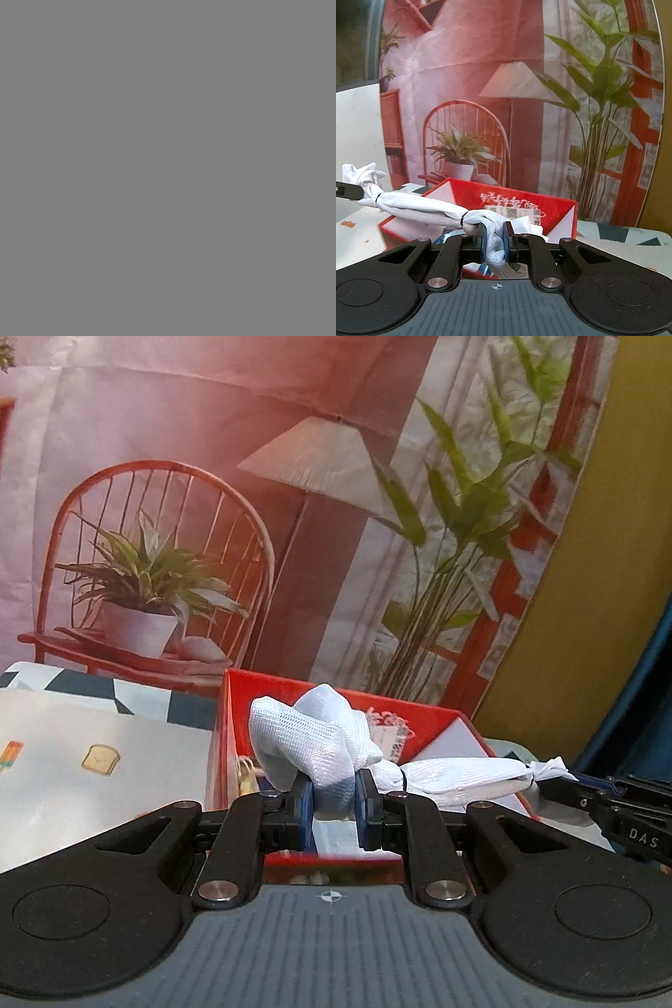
Operator: Taking 56 centimetres as the threshold, is the table cover at (55, 786) beyond it from the camera?
Robot: no
Operator: Tell me how far it is between the spot at pixel (437, 509) and the spot at pixel (381, 647). Report lengths in cm. No need to be exact. Write numbers in words.
Robot: twenty-seven centimetres
Operator: Work out whether the spot at pixel (122, 461) or the spot at pixel (321, 755) is the more distant one.
Robot: the spot at pixel (122, 461)
Operator: Tell me which of the spot at pixel (381, 647) and the spot at pixel (121, 814) sits nearer to the lens.
Robot: the spot at pixel (121, 814)
Operator: So how far is the spot at pixel (492, 531) from the table cover at (55, 786)? Report lengths in cm. No need to be exact. Write numbers in words.
Robot: seventy-five centimetres
